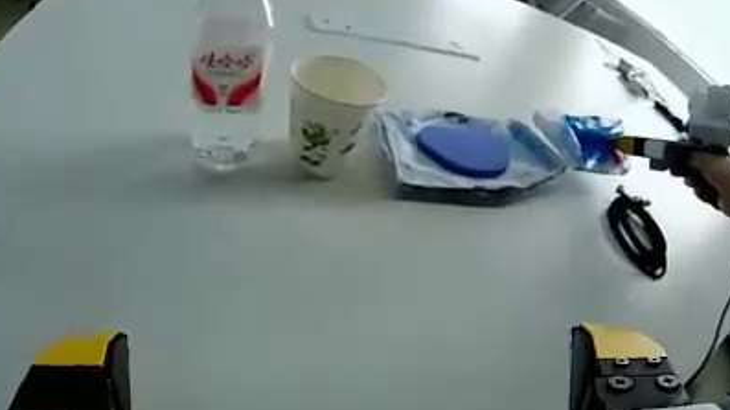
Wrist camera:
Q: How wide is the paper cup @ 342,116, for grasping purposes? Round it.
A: 6 cm.
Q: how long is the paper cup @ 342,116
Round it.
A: 9 cm.
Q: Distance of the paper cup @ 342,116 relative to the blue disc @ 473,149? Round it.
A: 17 cm.
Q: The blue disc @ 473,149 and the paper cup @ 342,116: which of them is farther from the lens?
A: The blue disc.
